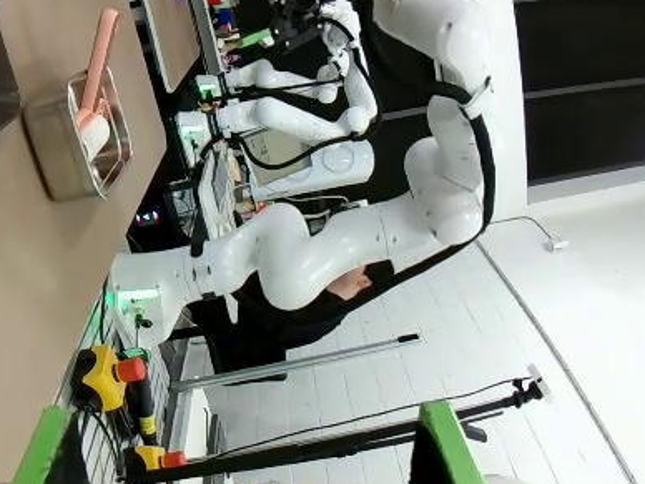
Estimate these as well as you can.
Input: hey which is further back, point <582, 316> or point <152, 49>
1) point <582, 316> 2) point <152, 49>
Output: 1) point <582, 316>
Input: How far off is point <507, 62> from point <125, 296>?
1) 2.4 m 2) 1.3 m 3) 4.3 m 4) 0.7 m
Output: 3) 4.3 m
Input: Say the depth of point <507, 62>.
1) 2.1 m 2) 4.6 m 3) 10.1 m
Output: 2) 4.6 m
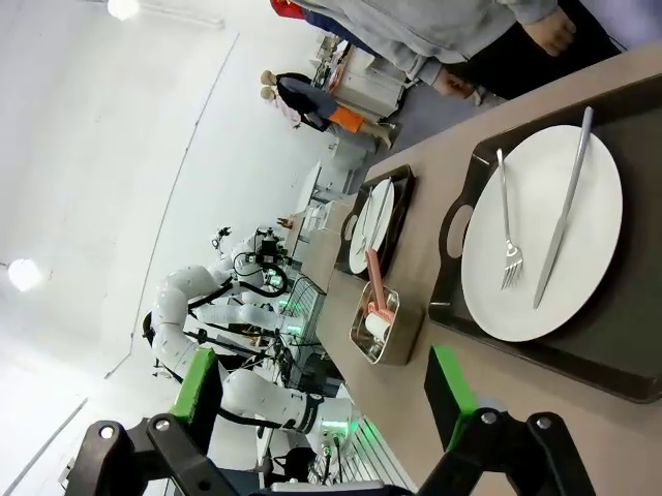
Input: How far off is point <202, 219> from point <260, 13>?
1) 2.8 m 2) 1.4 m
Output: 1) 2.8 m
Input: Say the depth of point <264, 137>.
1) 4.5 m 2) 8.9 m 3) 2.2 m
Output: 1) 4.5 m
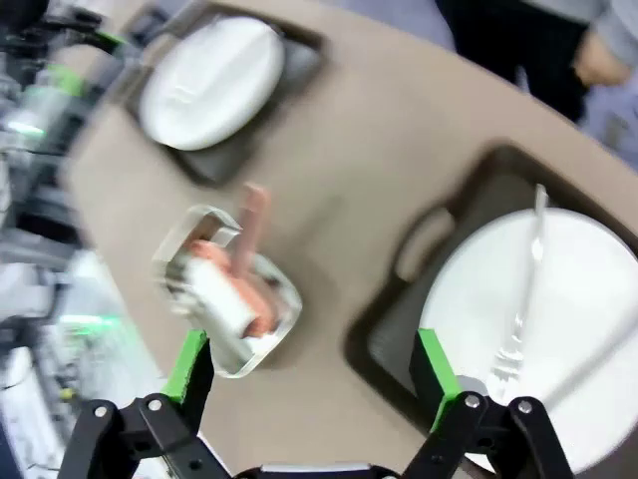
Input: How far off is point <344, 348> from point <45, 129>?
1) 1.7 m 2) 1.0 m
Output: 1) 1.7 m
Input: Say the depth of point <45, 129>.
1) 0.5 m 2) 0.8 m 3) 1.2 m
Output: 3) 1.2 m
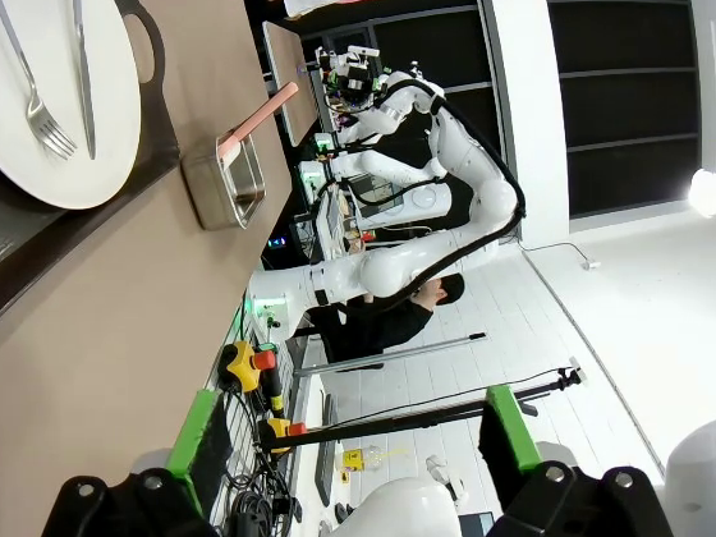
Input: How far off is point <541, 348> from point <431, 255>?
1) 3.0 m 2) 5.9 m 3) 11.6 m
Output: 1) 3.0 m
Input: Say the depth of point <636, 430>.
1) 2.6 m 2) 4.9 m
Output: 1) 2.6 m
